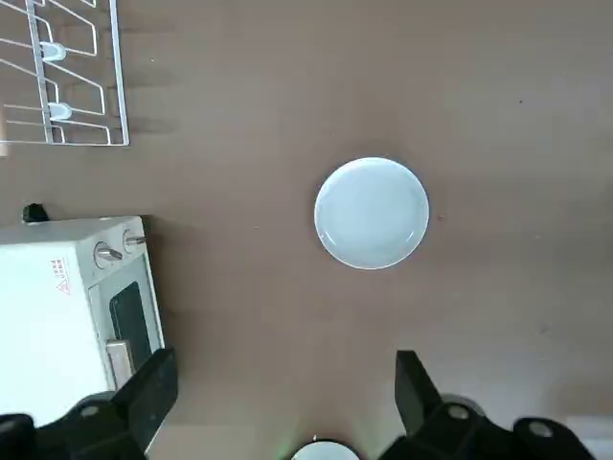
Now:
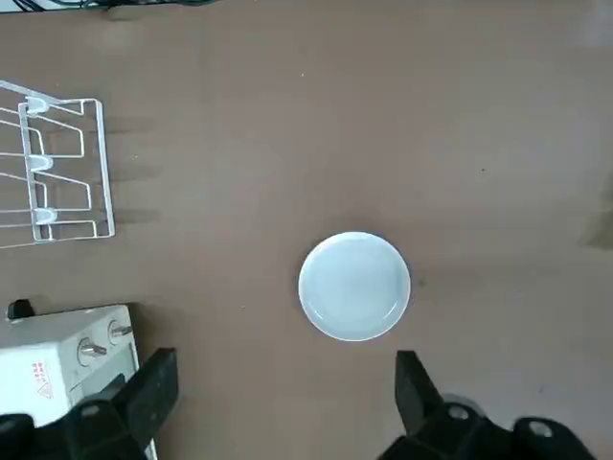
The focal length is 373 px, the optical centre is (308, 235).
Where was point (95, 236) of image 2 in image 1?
[109, 143]
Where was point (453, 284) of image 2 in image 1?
[472, 220]
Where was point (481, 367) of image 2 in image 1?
[487, 304]
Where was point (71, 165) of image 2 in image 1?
[83, 64]
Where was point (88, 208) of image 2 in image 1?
[101, 113]
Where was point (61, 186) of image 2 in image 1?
[73, 88]
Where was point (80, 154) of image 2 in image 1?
[93, 53]
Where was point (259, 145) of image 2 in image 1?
[284, 56]
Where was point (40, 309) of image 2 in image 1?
[55, 215]
